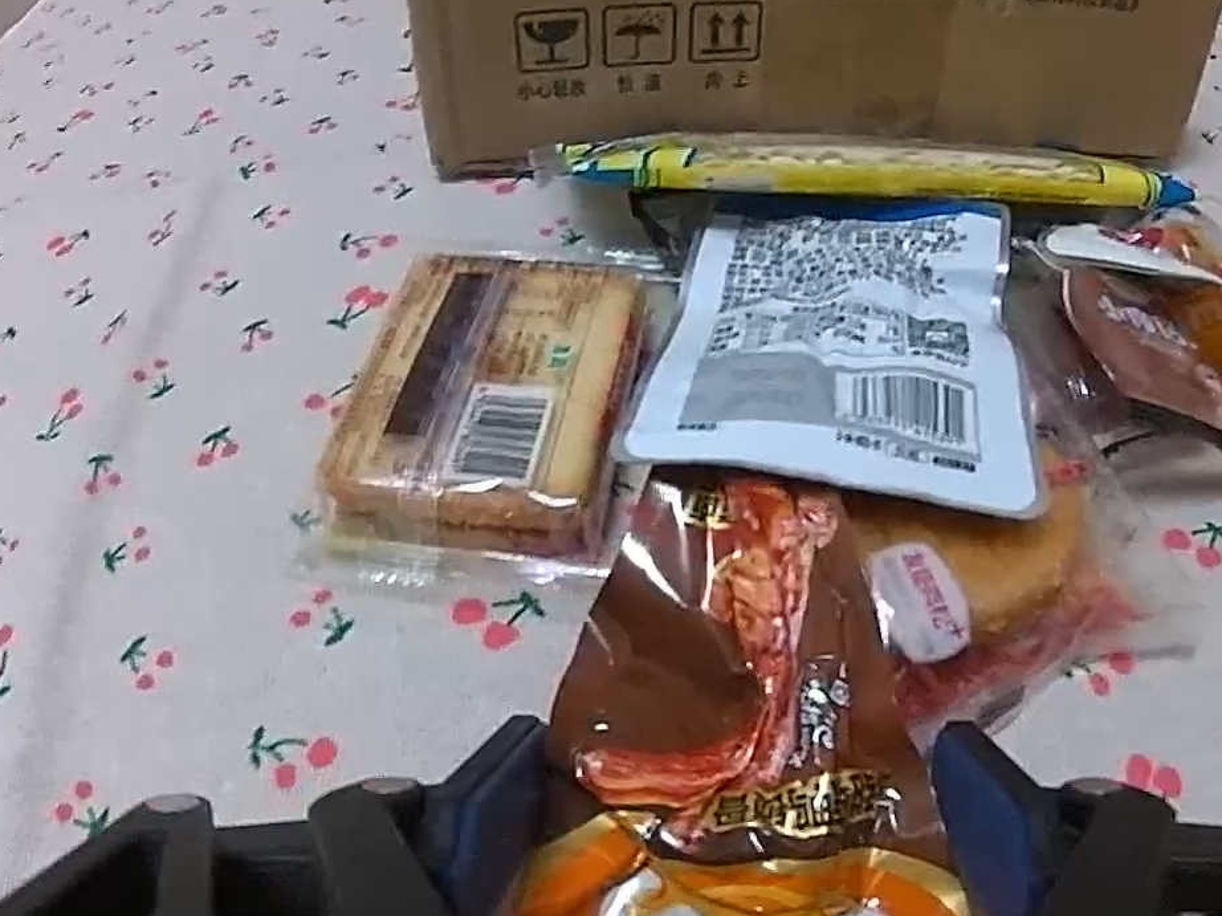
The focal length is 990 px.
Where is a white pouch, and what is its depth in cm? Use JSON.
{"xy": [835, 355], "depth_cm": 19.3}
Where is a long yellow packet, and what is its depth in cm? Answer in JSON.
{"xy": [864, 172], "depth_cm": 23.6}
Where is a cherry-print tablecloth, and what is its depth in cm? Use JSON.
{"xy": [28, 438], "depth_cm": 20.6}
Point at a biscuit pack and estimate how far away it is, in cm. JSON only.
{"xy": [480, 408], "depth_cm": 19.3}
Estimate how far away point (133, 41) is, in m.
0.366
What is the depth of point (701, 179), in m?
0.225
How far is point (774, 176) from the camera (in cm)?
23.1
